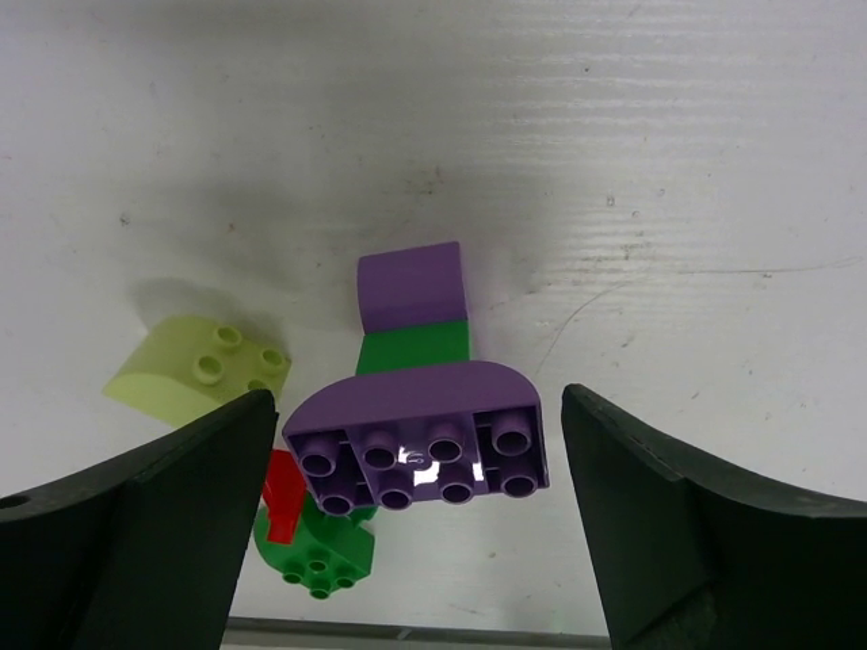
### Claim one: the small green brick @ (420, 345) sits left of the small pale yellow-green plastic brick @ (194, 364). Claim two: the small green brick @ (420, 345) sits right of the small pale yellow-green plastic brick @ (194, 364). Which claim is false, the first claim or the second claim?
the first claim

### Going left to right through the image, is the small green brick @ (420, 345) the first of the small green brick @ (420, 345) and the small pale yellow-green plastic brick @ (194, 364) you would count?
no

